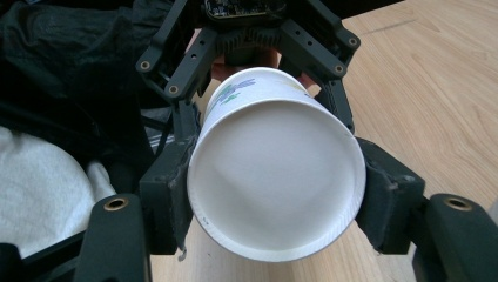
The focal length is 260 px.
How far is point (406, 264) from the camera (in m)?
0.185
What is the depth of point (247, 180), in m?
0.077
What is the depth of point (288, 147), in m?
0.074
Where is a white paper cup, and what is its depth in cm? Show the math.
Pixel: (277, 167)
Edges: (209, 234), (326, 111)
Span in the image = √((326 - 209)² + (234 - 111)²) = 170 px
Actual span ≈ 5.0 cm
Depth = focal length · actual span / span in the image = 260 · 5.0 / 170 = 7.6 cm
